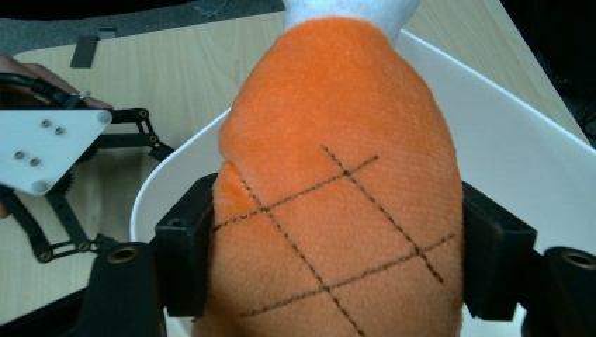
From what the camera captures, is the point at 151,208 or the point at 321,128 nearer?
the point at 321,128

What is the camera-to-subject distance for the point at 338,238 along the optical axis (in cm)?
6.5

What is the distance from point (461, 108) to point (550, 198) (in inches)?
3.14

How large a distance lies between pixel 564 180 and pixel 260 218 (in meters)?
0.200

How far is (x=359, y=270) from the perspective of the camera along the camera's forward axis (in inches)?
2.52

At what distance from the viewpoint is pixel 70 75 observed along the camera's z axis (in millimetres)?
338

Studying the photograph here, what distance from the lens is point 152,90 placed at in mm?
334

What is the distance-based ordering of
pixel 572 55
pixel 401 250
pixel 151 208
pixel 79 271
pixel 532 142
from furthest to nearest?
pixel 572 55, pixel 79 271, pixel 532 142, pixel 151 208, pixel 401 250

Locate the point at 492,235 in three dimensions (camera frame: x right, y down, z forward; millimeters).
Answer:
(43, 15, 67)

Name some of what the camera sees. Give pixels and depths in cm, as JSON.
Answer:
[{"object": "orange plush toy", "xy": [338, 183], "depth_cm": 6.8}]

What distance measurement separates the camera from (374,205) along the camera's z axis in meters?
0.066

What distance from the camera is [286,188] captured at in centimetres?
6.9

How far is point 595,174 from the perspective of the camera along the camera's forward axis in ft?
0.544

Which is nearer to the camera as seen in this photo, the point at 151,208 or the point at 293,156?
the point at 293,156

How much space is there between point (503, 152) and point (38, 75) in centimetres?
32.6

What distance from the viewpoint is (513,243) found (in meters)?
0.065

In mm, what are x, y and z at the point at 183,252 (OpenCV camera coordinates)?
(-25, 18, 67)
